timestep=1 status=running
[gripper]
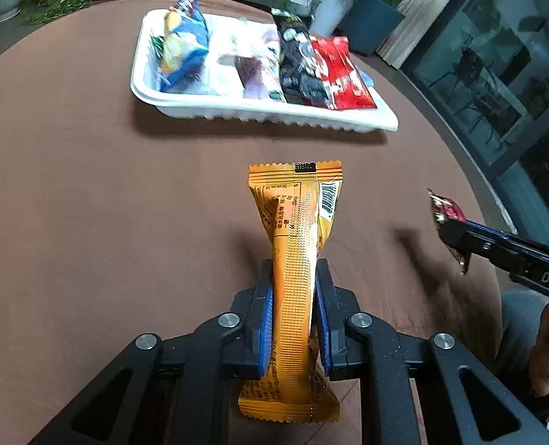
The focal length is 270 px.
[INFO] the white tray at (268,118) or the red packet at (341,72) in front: The white tray.
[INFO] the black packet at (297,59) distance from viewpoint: 217 millimeters.
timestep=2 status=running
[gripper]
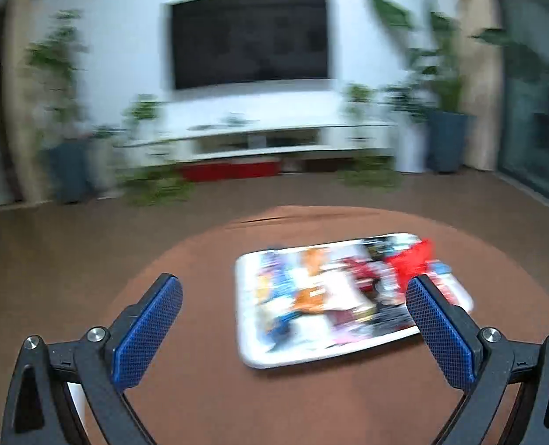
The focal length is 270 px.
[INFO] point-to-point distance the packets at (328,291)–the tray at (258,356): 115 millimeters.
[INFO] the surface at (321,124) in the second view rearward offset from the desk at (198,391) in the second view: 1569 millimeters.
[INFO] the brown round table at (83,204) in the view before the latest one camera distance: 124 millimeters.
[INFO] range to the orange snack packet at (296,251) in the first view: 104 millimeters.
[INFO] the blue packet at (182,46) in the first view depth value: 150 millimeters.
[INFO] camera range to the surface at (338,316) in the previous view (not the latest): 83 millimeters.
